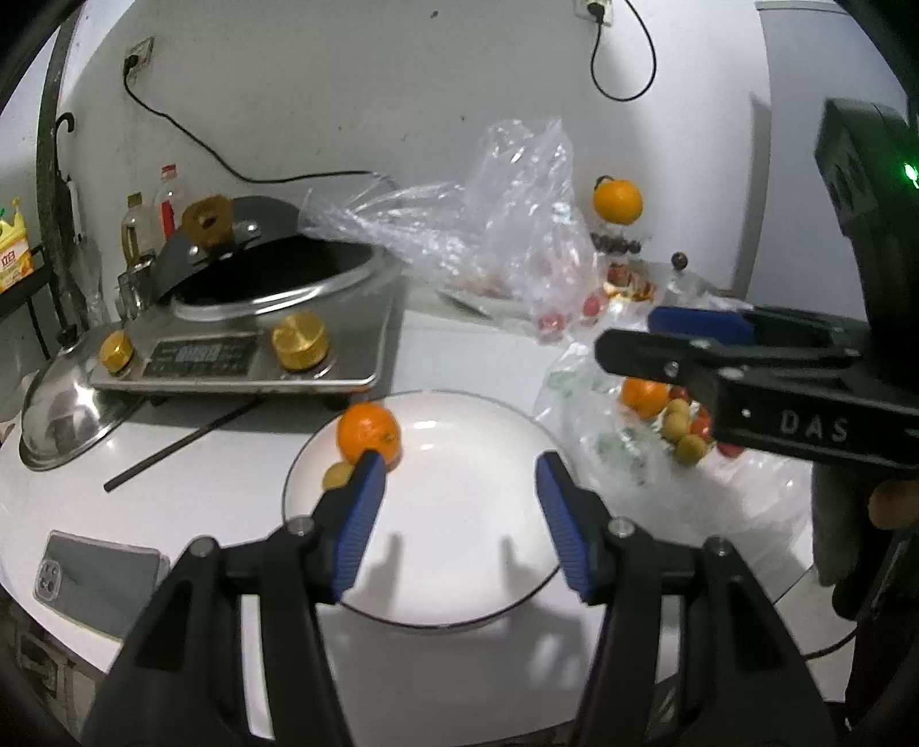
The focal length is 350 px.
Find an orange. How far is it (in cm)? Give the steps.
Location: (365, 426)
Opposite edges: (336, 434), (400, 434)
Size in the image = 400 - 336 = 64 px
True size: about 4.1 cm
Depth = focal length * true size / size in the image = 350 * 4.1 / 64 = 22.4 cm
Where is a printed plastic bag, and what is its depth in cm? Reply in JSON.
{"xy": [505, 242], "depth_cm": 37.8}
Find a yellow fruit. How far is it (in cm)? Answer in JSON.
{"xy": [675, 429], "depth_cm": 25.5}
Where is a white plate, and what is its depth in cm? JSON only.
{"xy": [460, 546], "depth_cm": 18.7}
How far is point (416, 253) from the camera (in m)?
0.413
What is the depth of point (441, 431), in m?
0.261
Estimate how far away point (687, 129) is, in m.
0.557
